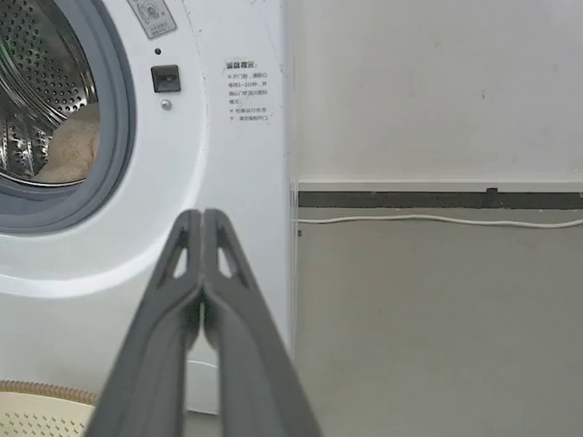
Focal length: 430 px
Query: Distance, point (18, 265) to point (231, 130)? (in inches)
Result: It comes to 13.0 in.
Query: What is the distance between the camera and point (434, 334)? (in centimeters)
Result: About 73.3 cm from the camera.
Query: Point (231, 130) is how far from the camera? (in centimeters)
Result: Around 32.9 cm.
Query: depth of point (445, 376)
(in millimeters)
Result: The depth is 673 mm.
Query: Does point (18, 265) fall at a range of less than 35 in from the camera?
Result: Yes
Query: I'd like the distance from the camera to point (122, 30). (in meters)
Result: About 0.303 m from the camera.
